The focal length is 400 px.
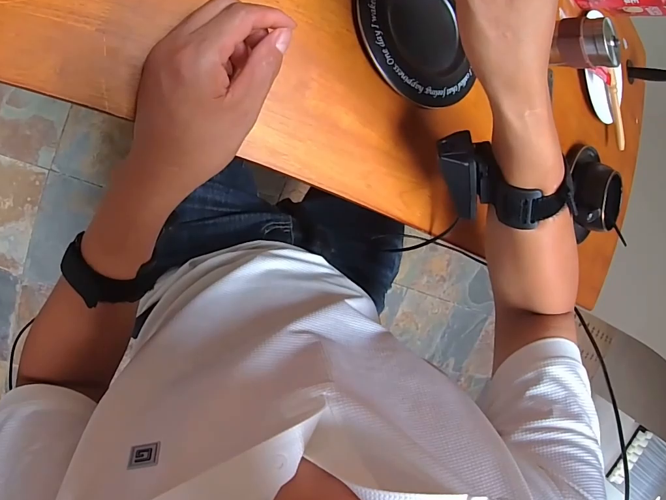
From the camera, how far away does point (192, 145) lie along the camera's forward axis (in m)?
0.204

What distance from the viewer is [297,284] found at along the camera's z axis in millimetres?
394

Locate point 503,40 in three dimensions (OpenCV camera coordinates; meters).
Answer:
(0.092, -0.100, 0.168)

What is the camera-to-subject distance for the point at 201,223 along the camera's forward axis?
0.478 m

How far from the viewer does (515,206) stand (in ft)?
0.831

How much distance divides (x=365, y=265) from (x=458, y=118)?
0.276 metres

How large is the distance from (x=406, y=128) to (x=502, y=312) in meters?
0.190

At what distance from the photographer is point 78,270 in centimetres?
23.1

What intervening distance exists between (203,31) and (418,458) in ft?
0.846

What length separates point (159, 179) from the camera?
8.29 inches

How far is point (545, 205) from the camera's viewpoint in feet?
0.808

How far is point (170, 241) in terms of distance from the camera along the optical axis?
461mm

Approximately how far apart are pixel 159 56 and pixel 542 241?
0.281 metres

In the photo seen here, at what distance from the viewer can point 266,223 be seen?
0.505 metres

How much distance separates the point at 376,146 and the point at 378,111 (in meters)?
0.030

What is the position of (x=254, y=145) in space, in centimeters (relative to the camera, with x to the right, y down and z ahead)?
(-5.6, -7.6, 28.0)

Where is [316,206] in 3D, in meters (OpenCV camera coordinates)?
(-0.024, -0.064, 0.581)
